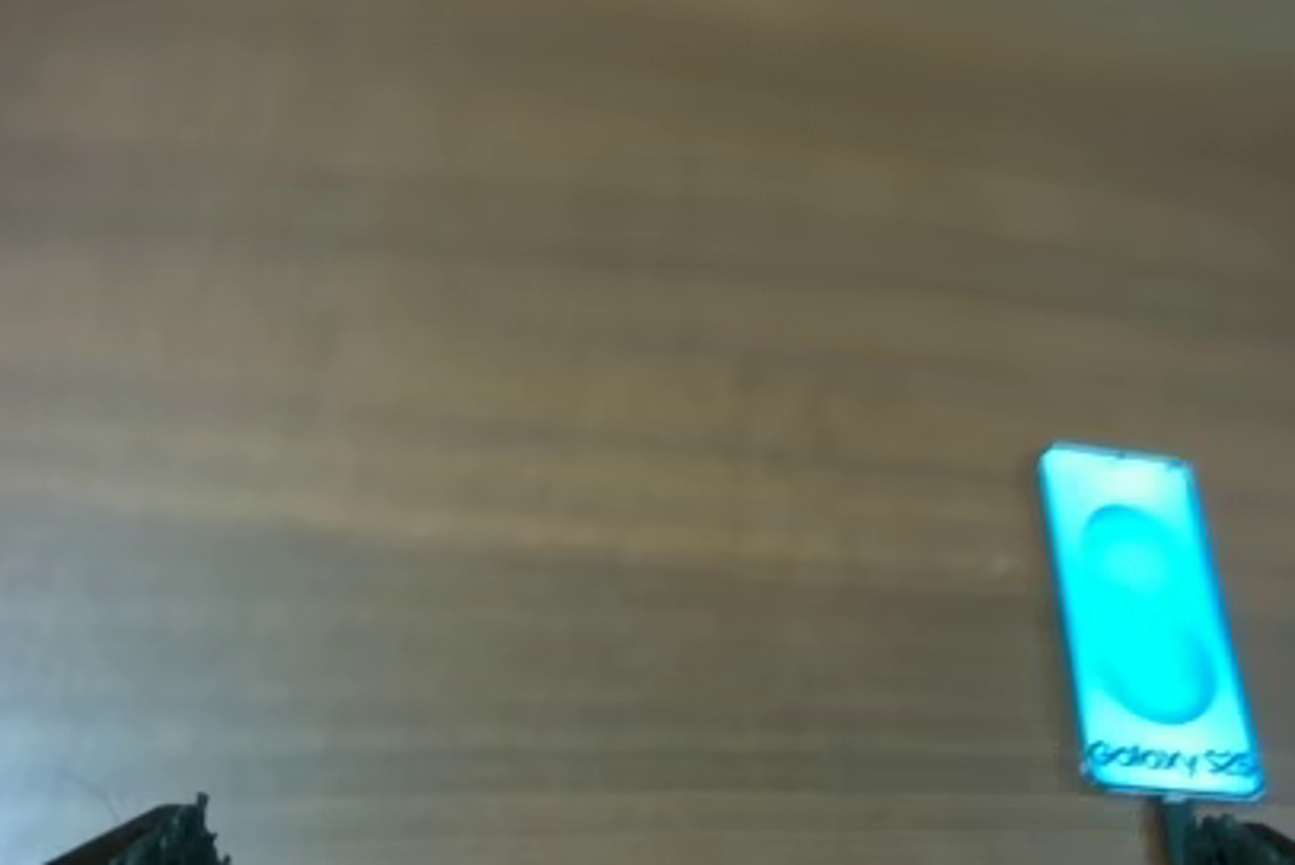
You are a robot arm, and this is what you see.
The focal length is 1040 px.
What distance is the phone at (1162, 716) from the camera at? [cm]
38.3 centimetres
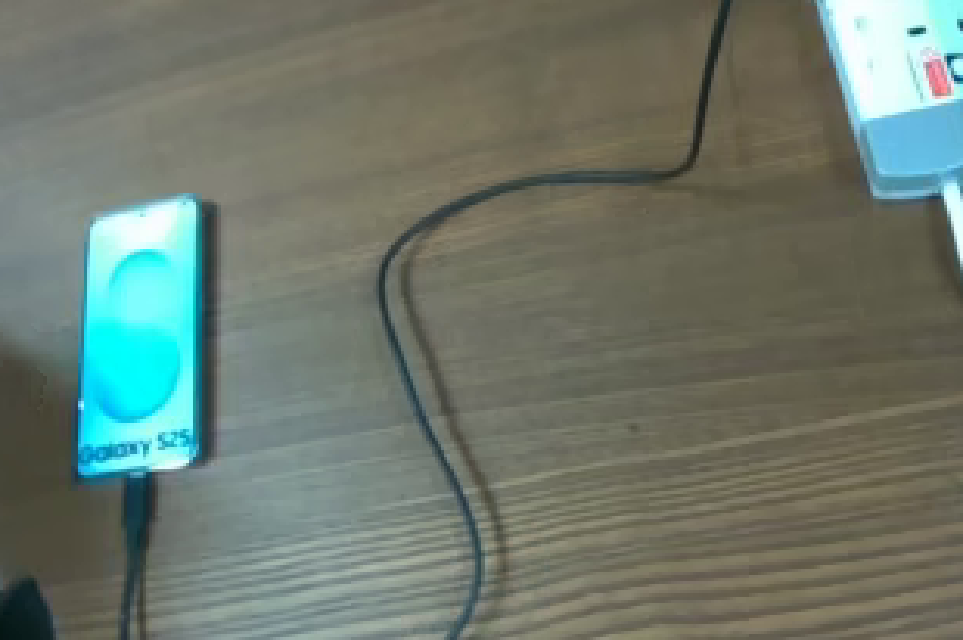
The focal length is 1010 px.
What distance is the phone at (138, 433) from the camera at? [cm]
50.1 centimetres
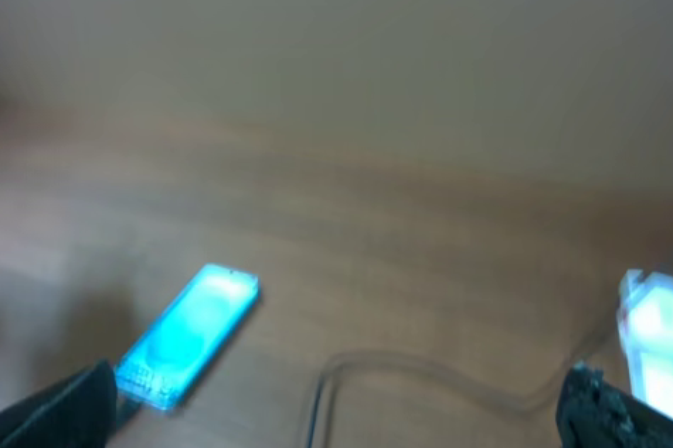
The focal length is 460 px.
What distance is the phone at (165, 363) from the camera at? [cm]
39.0 centimetres
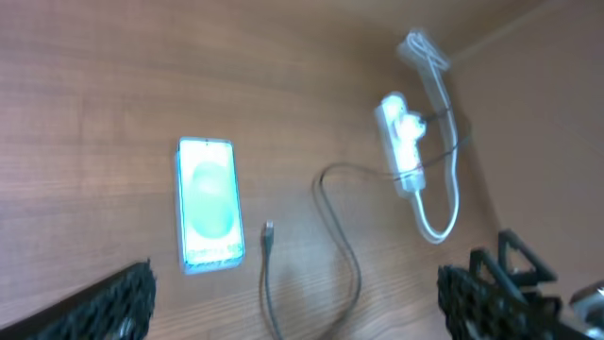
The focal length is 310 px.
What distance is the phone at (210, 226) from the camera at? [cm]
35.8 centimetres
